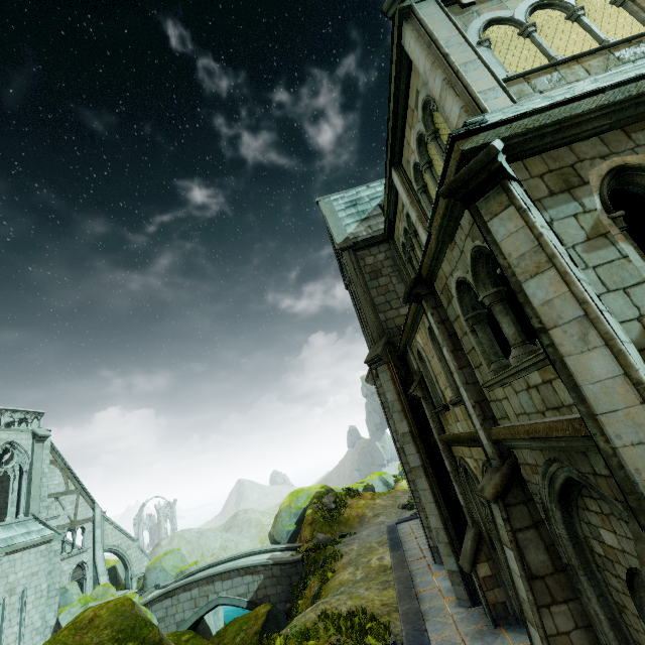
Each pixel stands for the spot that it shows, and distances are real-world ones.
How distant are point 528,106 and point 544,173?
6.02 feet

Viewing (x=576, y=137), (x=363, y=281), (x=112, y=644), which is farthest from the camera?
(x=363, y=281)

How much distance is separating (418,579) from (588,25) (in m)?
17.5

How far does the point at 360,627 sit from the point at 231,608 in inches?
2030

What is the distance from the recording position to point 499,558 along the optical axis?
8.99m

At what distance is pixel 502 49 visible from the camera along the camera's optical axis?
12922mm

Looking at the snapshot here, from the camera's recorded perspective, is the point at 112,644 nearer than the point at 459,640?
No

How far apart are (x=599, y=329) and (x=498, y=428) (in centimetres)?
308

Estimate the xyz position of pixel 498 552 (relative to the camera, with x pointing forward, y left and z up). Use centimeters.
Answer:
(902, -492, -644)

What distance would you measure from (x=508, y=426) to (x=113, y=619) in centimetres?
1302

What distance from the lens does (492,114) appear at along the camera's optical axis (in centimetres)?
536

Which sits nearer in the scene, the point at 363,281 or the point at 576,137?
the point at 576,137

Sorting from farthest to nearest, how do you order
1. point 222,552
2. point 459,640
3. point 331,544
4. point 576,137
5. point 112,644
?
1. point 222,552
2. point 331,544
3. point 112,644
4. point 459,640
5. point 576,137

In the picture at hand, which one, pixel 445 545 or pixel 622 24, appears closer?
pixel 622 24

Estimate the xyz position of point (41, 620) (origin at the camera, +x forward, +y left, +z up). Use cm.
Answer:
(1792, 1560, -1655)

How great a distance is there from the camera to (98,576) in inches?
1018

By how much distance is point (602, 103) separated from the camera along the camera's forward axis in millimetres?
3980

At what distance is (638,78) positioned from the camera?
398 cm

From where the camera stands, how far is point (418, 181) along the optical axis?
33.6 ft

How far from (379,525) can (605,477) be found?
23095 millimetres

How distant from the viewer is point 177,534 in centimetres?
5678

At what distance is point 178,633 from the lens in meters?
11.7

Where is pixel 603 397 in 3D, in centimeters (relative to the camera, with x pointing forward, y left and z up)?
(302, -263, -70)
